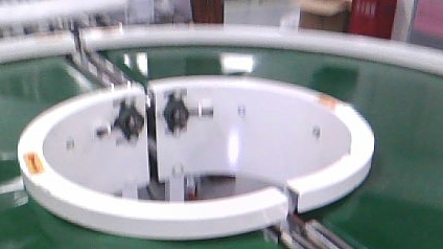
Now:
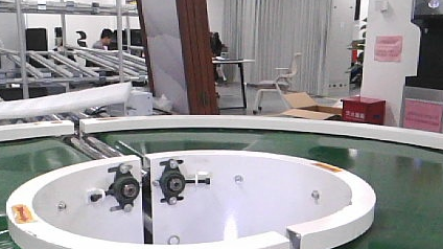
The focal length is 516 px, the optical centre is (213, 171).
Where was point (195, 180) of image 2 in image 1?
[199, 112]
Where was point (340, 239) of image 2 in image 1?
[336, 194]
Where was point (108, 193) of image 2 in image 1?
[113, 127]
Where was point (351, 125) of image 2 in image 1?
[357, 41]
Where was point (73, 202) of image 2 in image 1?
[80, 139]
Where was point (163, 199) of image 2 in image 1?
[167, 131]
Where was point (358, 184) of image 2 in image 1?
[358, 127]
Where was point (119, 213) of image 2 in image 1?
[125, 146]
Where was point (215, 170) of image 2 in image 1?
[218, 101]
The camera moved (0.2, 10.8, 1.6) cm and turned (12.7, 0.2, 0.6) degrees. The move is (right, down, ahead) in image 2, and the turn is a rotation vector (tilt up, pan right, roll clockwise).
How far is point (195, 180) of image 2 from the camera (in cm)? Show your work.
Same point in image 1: (199, 112)
Lens distortion: small
Without the rotation = (199, 112) rotated by (-12.7, -0.2, -0.6) degrees = (197, 227)
Shift in y = 227 − 180 = 47 px
Pixels from centre = 227 − 171 = 56 px
Depth = (focal length × move down − pixels from centre × move ahead) ÷ shift = (516 × 10.8 − 56 × 1.6) ÷ 47 = (5572.8 − 89.6) ÷ 47 = 5483.2 ÷ 47 = 116.7 cm
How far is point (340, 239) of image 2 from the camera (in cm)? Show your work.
Same point in image 1: (336, 194)
Lens distortion: small
Without the rotation = (336, 194) rotated by (-12.7, -0.2, -0.6) degrees = (339, 310)
Shift in y = 310 − 239 = 71 px
Pixels from centre = 310 − 171 = 139 px
Depth = (focal length × move down − pixels from centre × move ahead) ÷ shift = (516 × 10.8 − 139 × 1.6) ÷ 71 = (5572.8 − 222.4) ÷ 71 = 5350.4 ÷ 71 = 75.4 cm
